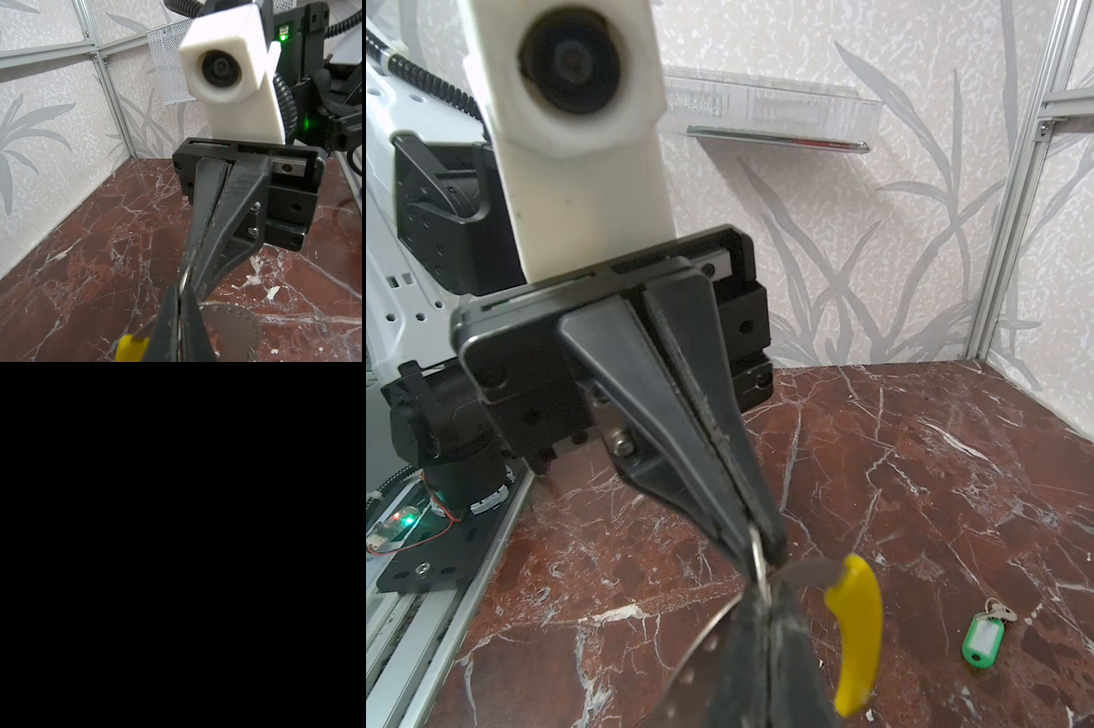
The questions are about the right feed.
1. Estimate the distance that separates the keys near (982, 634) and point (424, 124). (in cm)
approx 50.3 centimetres
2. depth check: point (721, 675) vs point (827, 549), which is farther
point (827, 549)
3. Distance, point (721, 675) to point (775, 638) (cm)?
1.2 centimetres or so.
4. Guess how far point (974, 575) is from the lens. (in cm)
Looks like 35.1 centimetres.
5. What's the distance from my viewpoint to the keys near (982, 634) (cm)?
Its depth is about 30.1 centimetres.
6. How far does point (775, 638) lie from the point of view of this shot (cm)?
Roughly 7.3 centimetres from the viewpoint.
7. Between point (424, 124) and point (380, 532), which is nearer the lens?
That's point (424, 124).
